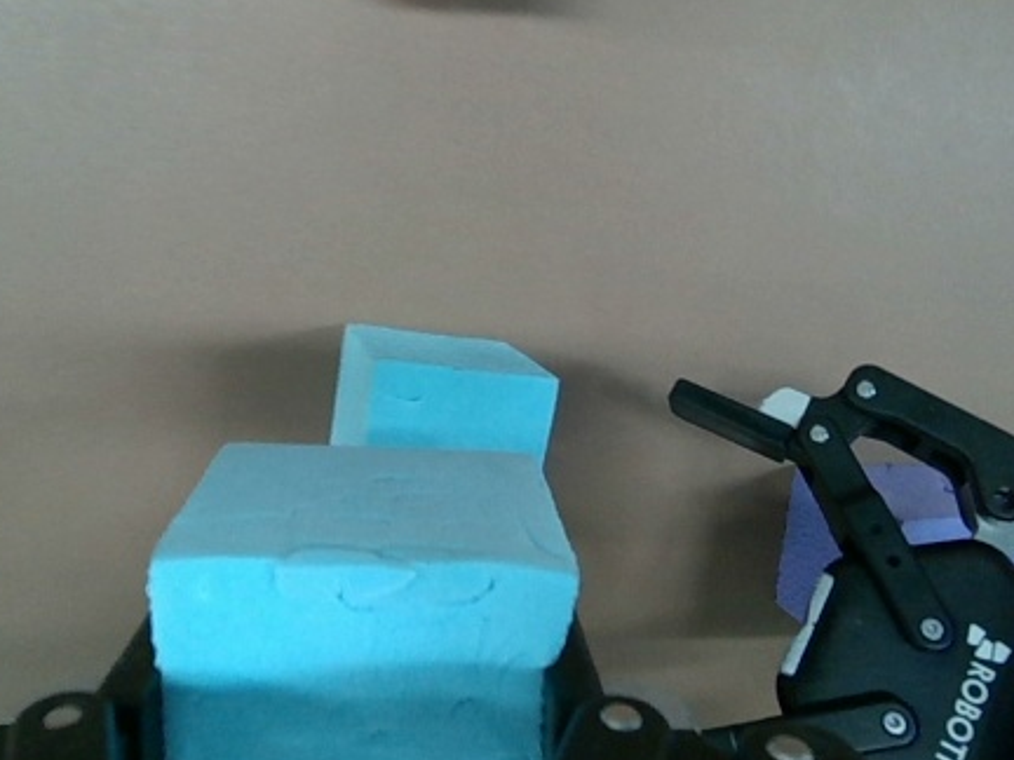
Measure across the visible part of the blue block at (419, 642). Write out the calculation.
Actual size: about 5.6 cm
Endpoints: (156, 642), (562, 642)
Size in the image = 562 - 156 = 406 px
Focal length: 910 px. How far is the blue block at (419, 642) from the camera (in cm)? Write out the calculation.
Distance from the camera = focal length * actual size / size in the image = 910 * 5.6 / 406 = 12.6 cm
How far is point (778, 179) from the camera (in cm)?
35.0
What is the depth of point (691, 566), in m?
0.364
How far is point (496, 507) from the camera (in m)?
0.145
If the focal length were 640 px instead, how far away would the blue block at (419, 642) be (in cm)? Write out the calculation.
Distance from the camera = focal length * actual size / size in the image = 640 * 5.6 / 406 = 8.8 cm
